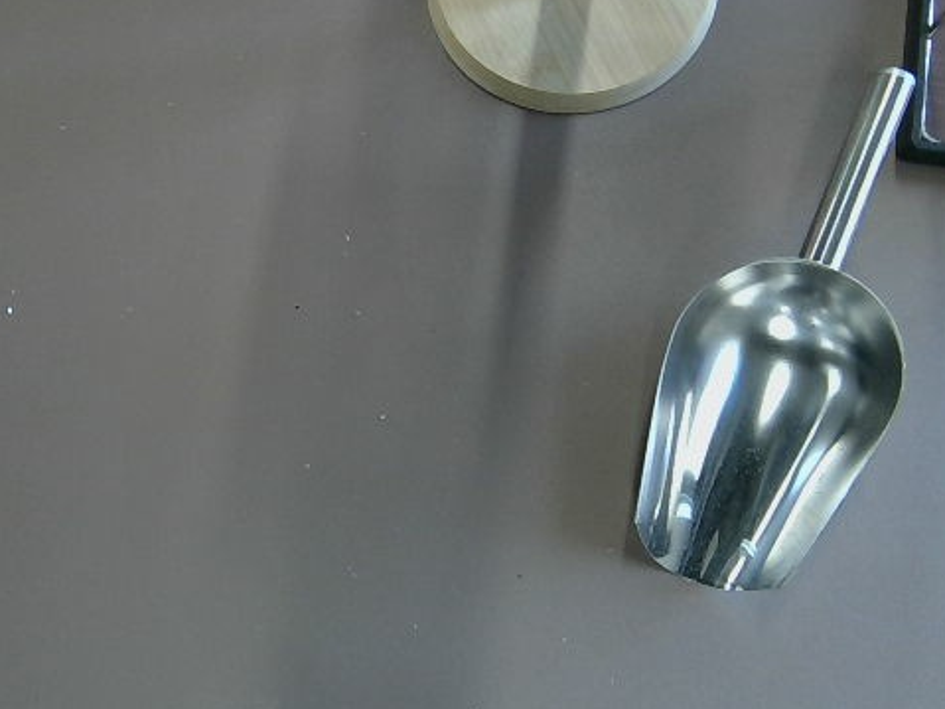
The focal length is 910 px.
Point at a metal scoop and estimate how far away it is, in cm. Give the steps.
Position in the image: (784, 366)
Edges: (715, 284), (900, 377)
Size in the image = sqrt((900 - 715)^2 + (377 - 284)^2) = 207 px
Physical size ≈ 8.4 cm
Depth = focal length * physical size / size in the image = 910 * 8.4 / 207 = 36.9 cm
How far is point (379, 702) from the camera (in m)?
0.411
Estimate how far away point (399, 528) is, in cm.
42.7
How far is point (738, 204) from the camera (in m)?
0.449
